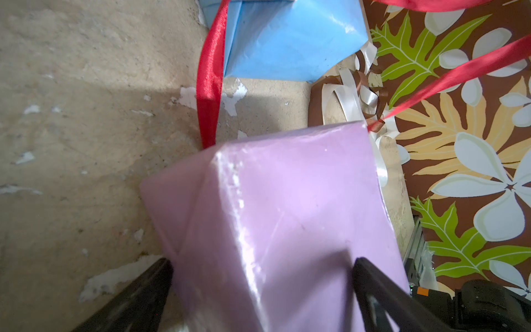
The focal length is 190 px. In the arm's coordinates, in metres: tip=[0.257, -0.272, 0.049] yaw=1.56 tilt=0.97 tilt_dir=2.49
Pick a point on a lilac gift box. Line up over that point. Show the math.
Lilac gift box: pixel (286, 215)
Going straight down, the gripper lands at: (264, 269)
Error right in the image ≈ -0.013 m (measured parallel to the ground, though from here the point appears right of the landing spot)
Error up in the image ≈ 0.025 m
Image right, in the arm's axes = (cos(yaw), sin(yaw)) = (cos(1.56), sin(1.56)) = (0.011, 1.000)
Image up, in the arm's axes = (-sin(yaw), cos(yaw)) = (-1.000, 0.011)
Move = error right × image right + error up × image up = -0.013 × (0.011, 1.000) + 0.025 × (-1.000, 0.011) = (-0.025, -0.013) m
New position = tip + move = (0.257, -0.272) + (-0.025, -0.013) = (0.232, -0.285) m
Length of the move = √((-0.025)² + (-0.013)²) = 0.028 m
Lined up to begin with (within 0.02 m)? 0.028 ≥ 0.02, so no
